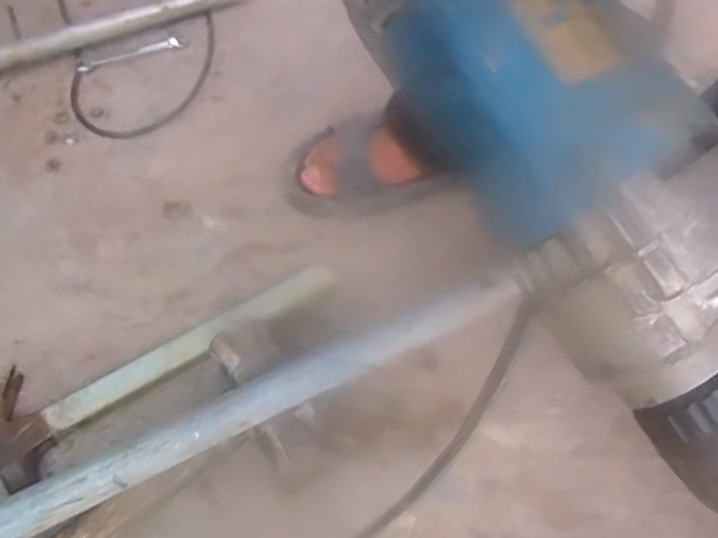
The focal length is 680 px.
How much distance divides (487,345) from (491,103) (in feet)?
1.590

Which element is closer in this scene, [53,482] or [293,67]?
[53,482]

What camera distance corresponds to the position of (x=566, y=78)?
0.684 ft

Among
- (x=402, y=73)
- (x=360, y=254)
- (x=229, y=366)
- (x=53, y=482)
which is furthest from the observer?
(x=360, y=254)

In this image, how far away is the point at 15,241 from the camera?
2.271 ft

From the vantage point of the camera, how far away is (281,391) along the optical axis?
51.8 centimetres

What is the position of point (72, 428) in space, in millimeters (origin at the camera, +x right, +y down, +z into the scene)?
(-243, 135, 568)

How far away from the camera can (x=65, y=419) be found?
56.2 centimetres

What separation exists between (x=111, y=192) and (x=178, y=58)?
0.230 metres

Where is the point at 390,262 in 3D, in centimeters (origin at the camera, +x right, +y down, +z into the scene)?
(3.1, -0.6, 67.8)

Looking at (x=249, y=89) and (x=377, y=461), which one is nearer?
(x=377, y=461)

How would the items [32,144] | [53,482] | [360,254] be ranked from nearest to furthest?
1. [53,482]
2. [360,254]
3. [32,144]

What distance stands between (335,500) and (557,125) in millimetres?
442

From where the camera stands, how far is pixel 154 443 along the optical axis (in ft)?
1.607

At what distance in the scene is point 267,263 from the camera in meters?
0.687

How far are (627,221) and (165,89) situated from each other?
74.4 cm

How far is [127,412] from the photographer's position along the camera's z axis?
58.8 cm

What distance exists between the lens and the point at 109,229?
2.323 feet

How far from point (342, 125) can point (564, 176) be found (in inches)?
22.86

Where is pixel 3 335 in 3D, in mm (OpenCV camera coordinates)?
(-334, 62, 626)

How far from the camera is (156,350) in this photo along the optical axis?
602 mm

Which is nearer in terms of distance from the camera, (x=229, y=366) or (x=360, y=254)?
(x=229, y=366)
